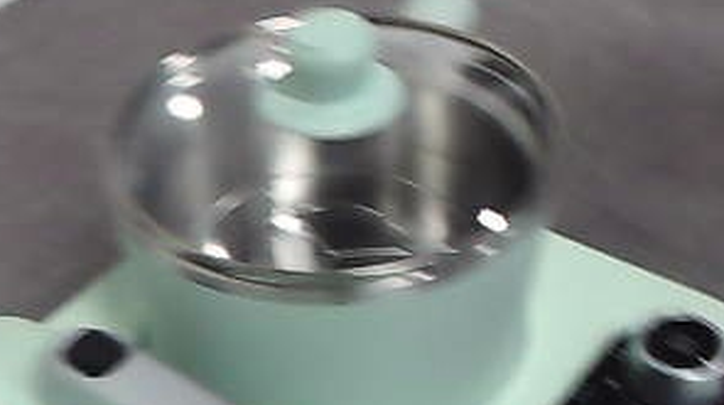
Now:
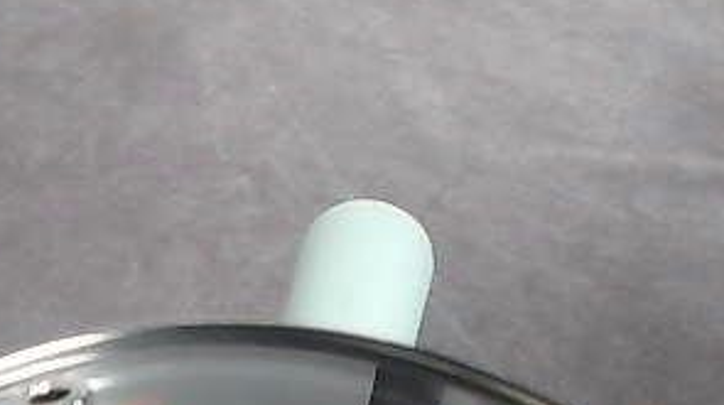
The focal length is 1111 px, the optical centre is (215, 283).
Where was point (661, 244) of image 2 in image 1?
[678, 39]
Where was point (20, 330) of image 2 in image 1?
hidden
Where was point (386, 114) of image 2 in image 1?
out of view
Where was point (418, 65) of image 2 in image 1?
out of view
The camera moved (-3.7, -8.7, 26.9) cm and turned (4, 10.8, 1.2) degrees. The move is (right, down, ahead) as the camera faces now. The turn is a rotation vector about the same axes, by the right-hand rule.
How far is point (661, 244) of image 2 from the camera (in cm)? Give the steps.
Match in image 1: (678, 39)
Lens distortion: small
Without the rotation = (678, 39) rotated by (-4, -10.8, -1.2) degrees = (439, 124)
Parallax in x = 439 - 661 = -222 px
Pixels from centre = 439 - 215 = 224 px
Depth = (focal length · move right - pixels from centre · move ahead) / parallax = (1111 · (-3.7) - 224 · 26.9) / (-222) = (-4110.7 - 6025.6) / (-222) = -10136.3 / (-222) = 45.7 cm
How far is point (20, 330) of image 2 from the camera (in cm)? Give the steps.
Match in image 1: hidden, so can't triangulate
Depth by eye ≈ 41.0 cm
